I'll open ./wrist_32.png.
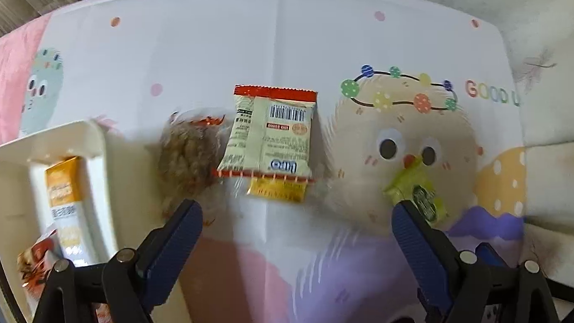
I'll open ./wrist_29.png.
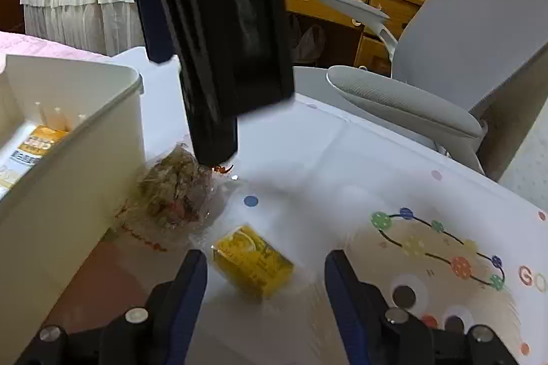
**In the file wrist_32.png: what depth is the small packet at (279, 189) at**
Looking through the camera, the small packet at (279, 189) is about 7.3 in away.

